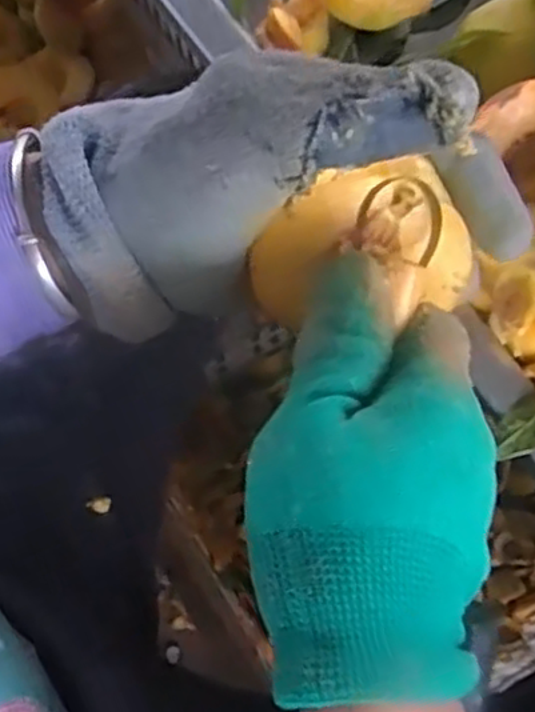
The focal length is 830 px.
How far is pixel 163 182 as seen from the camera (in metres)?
0.243

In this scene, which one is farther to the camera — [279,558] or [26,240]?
[26,240]

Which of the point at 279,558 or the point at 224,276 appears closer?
the point at 279,558

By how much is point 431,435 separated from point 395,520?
0.026 m

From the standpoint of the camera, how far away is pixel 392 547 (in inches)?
7.96

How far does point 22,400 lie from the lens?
407 millimetres

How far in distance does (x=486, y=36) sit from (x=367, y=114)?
0.731 ft

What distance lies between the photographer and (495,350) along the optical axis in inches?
13.72

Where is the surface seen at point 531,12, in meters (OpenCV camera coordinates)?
(0.132, -0.170, 0.424)

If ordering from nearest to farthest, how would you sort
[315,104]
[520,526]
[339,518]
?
[339,518]
[315,104]
[520,526]

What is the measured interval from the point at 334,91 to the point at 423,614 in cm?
13.8

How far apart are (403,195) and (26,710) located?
7.75 inches

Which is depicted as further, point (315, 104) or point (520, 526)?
point (520, 526)

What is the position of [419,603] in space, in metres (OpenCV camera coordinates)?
(0.037, 0.061, 0.200)

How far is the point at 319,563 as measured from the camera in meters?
0.201

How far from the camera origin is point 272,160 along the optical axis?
0.231 meters

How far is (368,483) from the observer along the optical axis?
0.675ft

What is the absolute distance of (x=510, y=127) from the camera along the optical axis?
385 mm

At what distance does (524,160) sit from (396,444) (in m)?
0.233

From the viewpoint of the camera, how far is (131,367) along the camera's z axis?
1.375 feet

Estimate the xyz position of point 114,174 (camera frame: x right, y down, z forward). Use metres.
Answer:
(-0.046, -0.054, 0.251)

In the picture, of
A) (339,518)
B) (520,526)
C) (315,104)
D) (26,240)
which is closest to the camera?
(339,518)

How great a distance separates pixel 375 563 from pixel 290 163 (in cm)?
11.1
